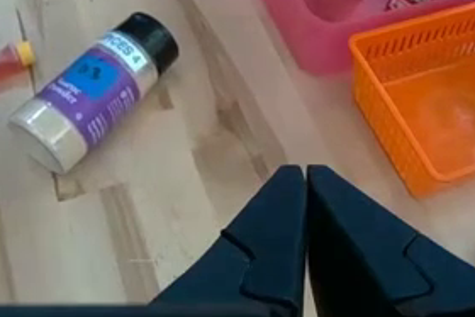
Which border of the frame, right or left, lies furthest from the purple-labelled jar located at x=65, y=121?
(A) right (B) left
A
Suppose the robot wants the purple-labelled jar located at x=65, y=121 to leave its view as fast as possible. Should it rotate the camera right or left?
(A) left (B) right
B
